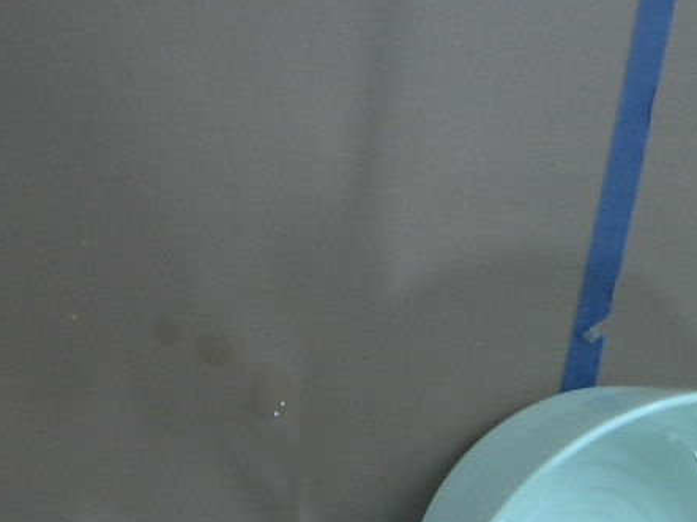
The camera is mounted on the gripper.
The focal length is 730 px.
The estimated depth of the spot at <262, 491> from the camera is 172 mm.
Going straight from the spot at <262, 491> to the spot at <158, 432> covers 28 mm.
The z-distance from the camera to the spot at <158, 432> is 166 mm.
The Euclidean distance from the spot at <130, 90> to the spot at <265, 120> measures 29 mm.
The spot at <412, 219> is at a depth of 172 mm.
From the viewpoint of this photo, the spot at <265, 120> is 163 mm away.
A straight line from the spot at <24, 136> to the spot at <581, 349> would be 139 mm long.
The distance from the camera to the spot at <581, 349> is 184 mm.
